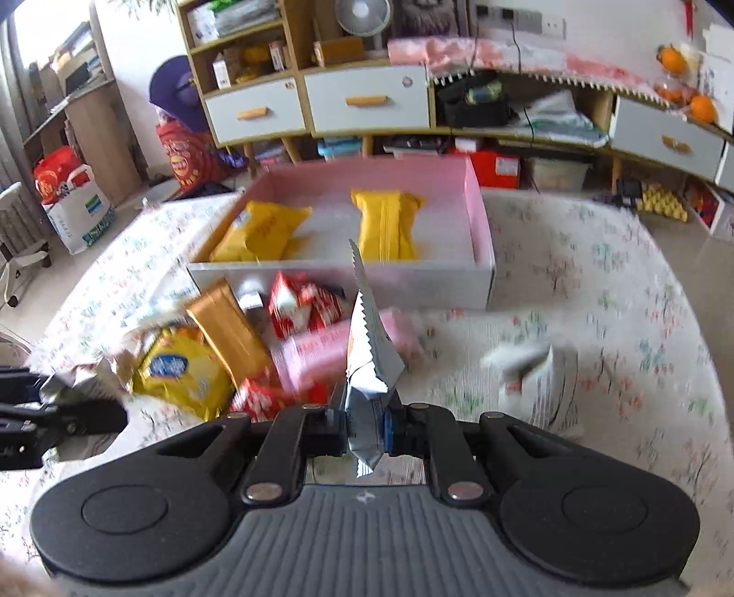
Operator: distance camera pixel (x=437, y=431)
Robot: 8.3 cm
Operator: For this image, determine the depth of pixel (x=649, y=322).
Robot: 21.1 cm
Operator: between pixel (x=100, y=292) and pixel (x=538, y=46) which is further from camera
Robot: pixel (x=538, y=46)
Operator: Distance, pixel (x=538, y=46) to pixel (x=649, y=322)?
Robot: 94.6 cm
Operator: does pixel (x=549, y=260) exceed 20 cm in distance from the camera
True or false?
Robot: true
Operator: how far is it pixel (x=299, y=173) to pixel (x=100, y=292)
Robot: 30.1 cm
Operator: What is the direct line distance between pixel (x=437, y=431) and pixel (x=549, y=260)?
Robot: 25.3 cm
Operator: At what distance from the camera does pixel (x=299, y=173) appear?
Robot: 37.6 cm
